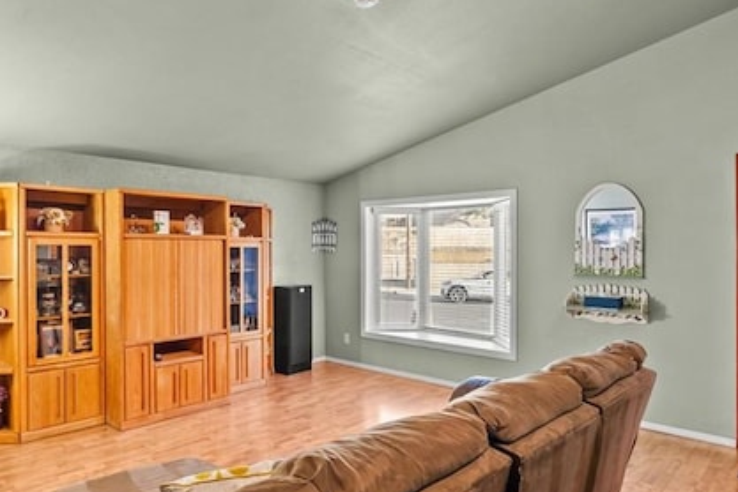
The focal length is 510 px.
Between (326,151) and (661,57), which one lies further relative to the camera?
(326,151)

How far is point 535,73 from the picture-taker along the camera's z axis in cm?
438

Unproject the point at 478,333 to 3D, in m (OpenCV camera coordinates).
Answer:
(1.13, 0.91, 5.47)

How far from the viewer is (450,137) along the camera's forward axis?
17.8 ft

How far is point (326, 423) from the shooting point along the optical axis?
4.25m

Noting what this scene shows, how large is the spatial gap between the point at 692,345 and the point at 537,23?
2.68m

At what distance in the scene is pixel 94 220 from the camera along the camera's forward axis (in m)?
4.25

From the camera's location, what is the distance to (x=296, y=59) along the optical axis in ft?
11.3

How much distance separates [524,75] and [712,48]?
1.32 meters

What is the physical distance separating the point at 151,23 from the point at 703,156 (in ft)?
13.0

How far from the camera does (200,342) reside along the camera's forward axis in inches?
185

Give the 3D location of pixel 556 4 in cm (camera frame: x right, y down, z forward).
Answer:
(119, -155, 336)

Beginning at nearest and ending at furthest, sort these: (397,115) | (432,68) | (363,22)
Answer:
(363,22), (432,68), (397,115)

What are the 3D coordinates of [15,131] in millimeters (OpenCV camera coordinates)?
(-2685, -866, 3742)

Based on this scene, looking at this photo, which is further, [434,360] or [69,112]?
[434,360]

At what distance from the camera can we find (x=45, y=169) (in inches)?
165

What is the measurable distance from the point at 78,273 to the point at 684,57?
16.7ft

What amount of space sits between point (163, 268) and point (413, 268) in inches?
110

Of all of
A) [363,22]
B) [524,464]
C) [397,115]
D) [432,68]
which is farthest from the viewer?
[397,115]

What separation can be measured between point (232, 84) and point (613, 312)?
3483 mm

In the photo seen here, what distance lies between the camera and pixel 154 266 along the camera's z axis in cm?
426

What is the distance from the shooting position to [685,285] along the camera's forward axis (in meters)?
4.11
